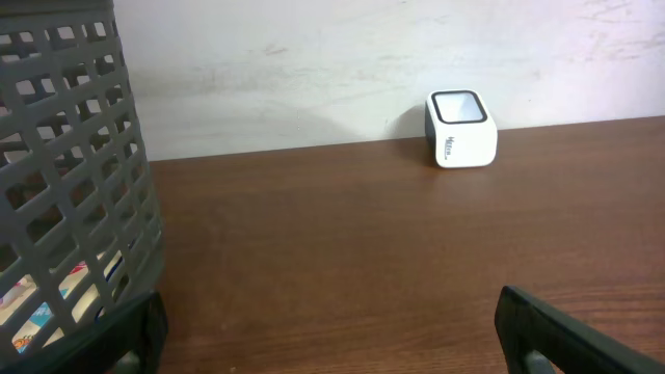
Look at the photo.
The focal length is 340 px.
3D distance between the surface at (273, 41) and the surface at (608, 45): 22.7 inches.
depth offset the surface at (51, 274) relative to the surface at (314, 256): -7.3 inches.
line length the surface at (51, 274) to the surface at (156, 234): 5.7 inches.
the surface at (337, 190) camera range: 19.2 inches.
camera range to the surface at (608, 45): 22.8 inches.
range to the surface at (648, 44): 22.8 inches.
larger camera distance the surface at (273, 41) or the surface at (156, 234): The surface at (273, 41).
